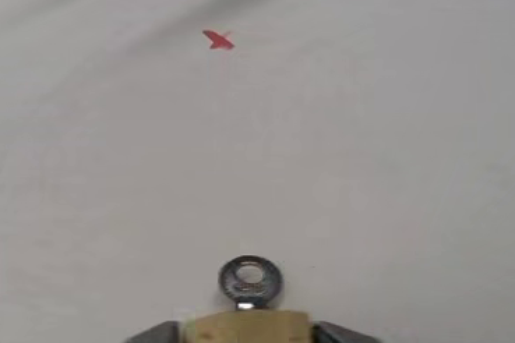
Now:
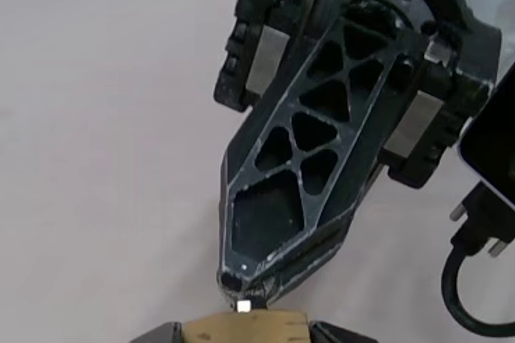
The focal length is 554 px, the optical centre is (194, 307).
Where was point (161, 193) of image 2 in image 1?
out of view
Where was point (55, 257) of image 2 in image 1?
out of view
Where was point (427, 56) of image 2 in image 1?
out of view
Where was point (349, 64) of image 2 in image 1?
out of view
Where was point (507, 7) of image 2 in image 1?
out of view
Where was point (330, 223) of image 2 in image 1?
moved
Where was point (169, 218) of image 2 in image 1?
out of view
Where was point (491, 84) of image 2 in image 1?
out of view
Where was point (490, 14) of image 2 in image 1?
out of view
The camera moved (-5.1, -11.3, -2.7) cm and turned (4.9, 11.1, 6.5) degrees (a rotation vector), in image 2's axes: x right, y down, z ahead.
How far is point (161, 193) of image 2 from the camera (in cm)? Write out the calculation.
Same point in image 1: out of view, so can't triangulate
Estimated depth ≈ 29.7 cm
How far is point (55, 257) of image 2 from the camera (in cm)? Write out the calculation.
Same point in image 1: out of view, so can't triangulate
Estimated depth ≈ 26.7 cm
